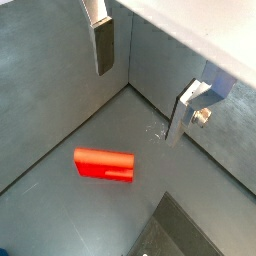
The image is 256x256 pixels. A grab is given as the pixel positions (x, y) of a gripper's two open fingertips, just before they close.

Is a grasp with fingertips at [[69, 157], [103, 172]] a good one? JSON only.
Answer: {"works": false, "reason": "finger_hits_object"}

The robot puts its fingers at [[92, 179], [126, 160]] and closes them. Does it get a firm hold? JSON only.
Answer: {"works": false, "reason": "finger_hits_object"}

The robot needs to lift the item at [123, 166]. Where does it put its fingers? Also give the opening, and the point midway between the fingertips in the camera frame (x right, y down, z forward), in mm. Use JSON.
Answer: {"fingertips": [[105, 190], [112, 149]], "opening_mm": 62, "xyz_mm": [-28, 53, 282]}

